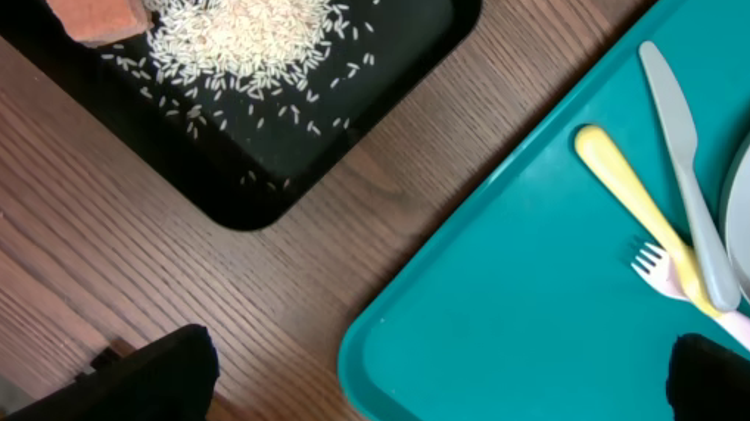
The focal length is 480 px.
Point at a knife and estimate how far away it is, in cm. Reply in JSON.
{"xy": [672, 108], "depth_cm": 29.6}
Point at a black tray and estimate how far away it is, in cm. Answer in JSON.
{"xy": [243, 171], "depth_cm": 28.3}
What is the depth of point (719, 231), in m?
0.313
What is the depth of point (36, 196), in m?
0.275
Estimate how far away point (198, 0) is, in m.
0.260
